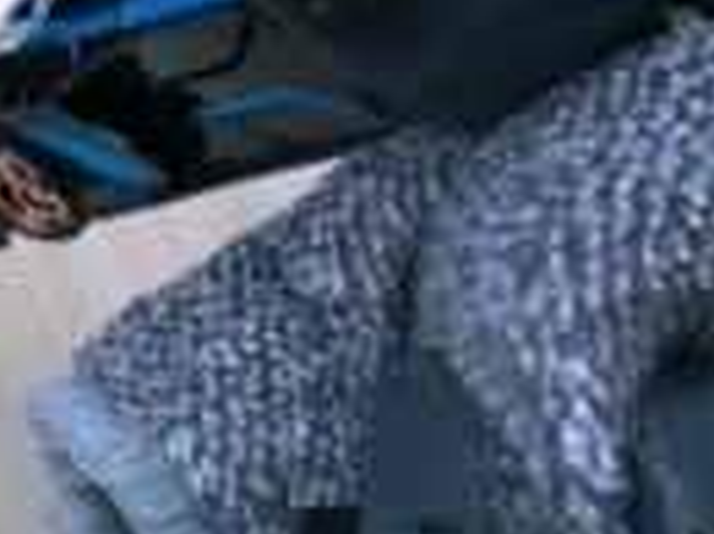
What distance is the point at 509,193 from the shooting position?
0.093 metres

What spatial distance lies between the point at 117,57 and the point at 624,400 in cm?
7.6

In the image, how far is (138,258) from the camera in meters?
0.246

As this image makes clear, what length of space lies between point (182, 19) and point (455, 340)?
0.051m

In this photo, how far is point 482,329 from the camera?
91mm

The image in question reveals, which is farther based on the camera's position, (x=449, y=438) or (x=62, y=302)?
(x=62, y=302)

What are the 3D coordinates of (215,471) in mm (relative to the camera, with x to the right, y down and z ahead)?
(-12, 17, 98)

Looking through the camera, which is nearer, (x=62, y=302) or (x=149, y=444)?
(x=149, y=444)

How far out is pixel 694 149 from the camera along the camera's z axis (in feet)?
0.292

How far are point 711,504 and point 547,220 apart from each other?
0.025 metres

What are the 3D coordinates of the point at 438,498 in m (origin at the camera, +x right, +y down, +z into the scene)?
(0.006, 0.016, 0.078)

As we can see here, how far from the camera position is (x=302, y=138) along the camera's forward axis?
12.1cm

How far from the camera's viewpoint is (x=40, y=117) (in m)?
0.144

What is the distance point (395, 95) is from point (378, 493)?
0.036 m

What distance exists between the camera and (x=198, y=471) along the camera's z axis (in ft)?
0.322

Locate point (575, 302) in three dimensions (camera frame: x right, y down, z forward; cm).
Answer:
(1.6, 0.3, 8.6)

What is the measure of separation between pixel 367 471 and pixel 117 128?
0.241 feet

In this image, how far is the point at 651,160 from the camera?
0.087 m

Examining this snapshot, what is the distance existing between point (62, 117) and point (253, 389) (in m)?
0.055

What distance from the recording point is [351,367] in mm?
104
